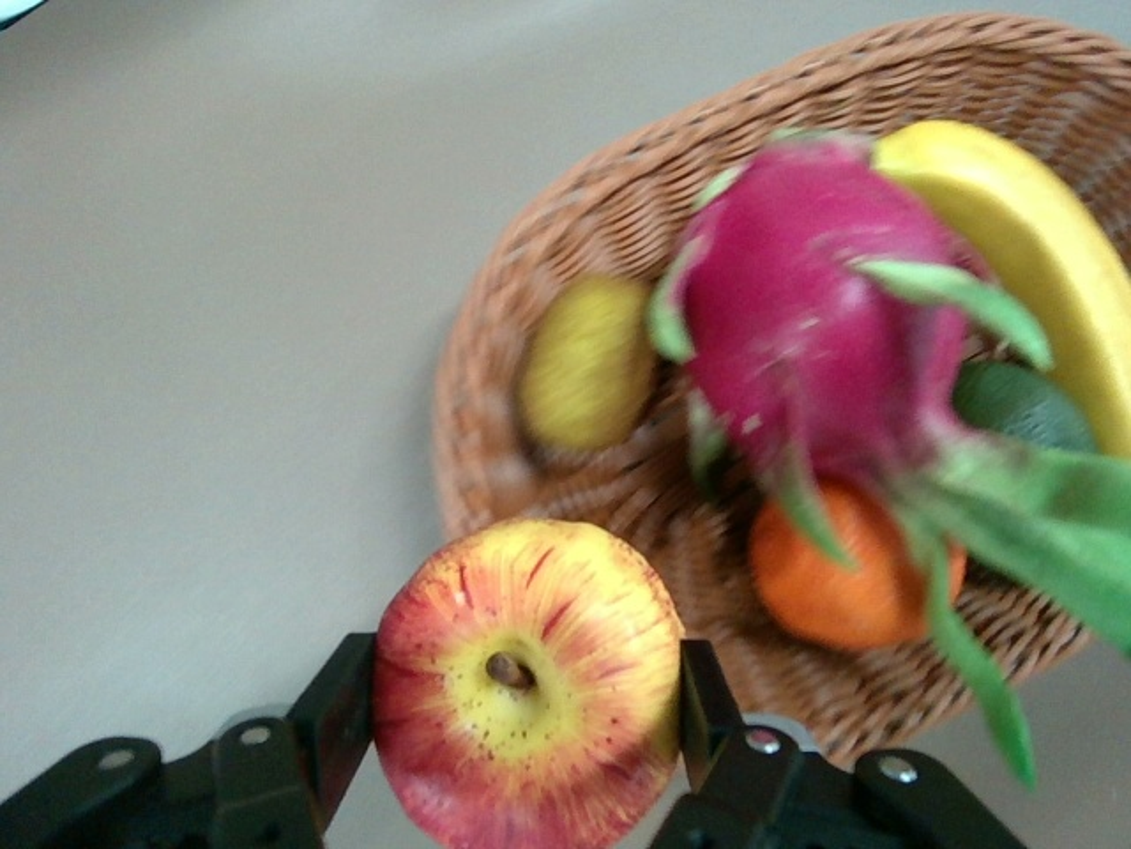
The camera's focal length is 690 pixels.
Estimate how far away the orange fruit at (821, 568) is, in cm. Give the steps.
Real size ≈ 5.3 cm
Opposite edges: (753, 580), (906, 554)
Size in pixels = √((906 - 753)² + (580 - 554)²) = 155 px
Distance = focal length · real size / size in pixels = 690 · 5.3 / 155 = 23.6 cm
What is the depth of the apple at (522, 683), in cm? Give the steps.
Real size ≈ 6.2 cm
Opposite edges: (373, 683), (677, 683)
Size in pixels = 677 - 373 = 304 px
Distance = focal length · real size / size in pixels = 690 · 6.2 / 304 = 14.1 cm
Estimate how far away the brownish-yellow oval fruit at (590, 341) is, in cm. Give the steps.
Real size ≈ 6.3 cm
Opposite edges: (578, 447), (599, 275)
Size in pixels = √((599 - 578)² + (447 - 275)²) = 173 px
Distance = focal length · real size / size in pixels = 690 · 6.3 / 173 = 25.1 cm
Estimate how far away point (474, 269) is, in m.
0.310
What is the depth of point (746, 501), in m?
0.297
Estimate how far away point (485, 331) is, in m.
0.244
